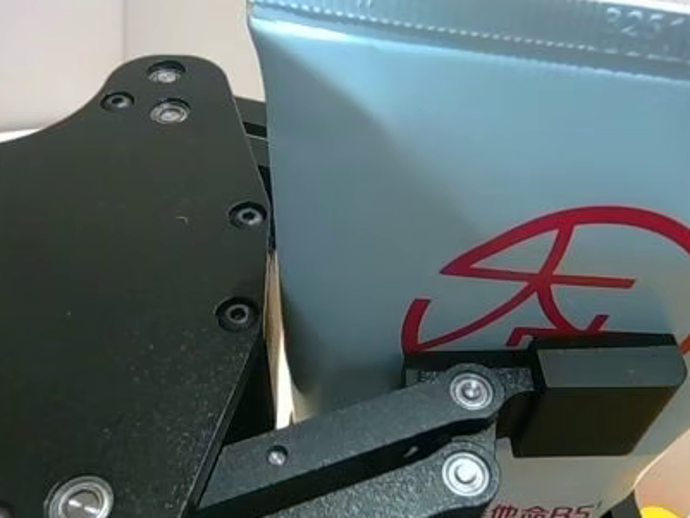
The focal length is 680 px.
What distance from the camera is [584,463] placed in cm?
9.2

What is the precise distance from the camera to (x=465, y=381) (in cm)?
7.8

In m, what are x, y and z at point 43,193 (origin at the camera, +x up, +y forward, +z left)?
(0.008, 0.087, 0.038)

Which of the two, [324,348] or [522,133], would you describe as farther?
[324,348]

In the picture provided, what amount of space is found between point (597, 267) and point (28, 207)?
6.8 centimetres

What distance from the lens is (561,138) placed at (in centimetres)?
6.3

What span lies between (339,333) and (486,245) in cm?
2.1

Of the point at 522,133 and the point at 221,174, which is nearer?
the point at 522,133

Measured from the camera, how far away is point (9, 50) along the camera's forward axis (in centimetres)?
60.0

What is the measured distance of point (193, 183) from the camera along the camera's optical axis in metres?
0.089

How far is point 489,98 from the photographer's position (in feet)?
0.202

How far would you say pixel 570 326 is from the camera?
0.078m

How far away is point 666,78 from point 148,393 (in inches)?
2.26

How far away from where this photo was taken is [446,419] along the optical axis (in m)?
0.073

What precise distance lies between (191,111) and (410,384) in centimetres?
5.0

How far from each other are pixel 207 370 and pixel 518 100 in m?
0.040

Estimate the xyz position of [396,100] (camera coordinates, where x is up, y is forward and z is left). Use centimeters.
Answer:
(1.4, 6.2, -0.5)

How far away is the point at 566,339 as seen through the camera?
0.079 m

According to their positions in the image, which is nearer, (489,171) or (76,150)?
(489,171)

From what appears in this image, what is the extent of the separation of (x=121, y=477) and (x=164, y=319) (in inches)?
0.71

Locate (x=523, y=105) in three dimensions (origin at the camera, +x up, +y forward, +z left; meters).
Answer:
(0.014, 0.062, -0.016)
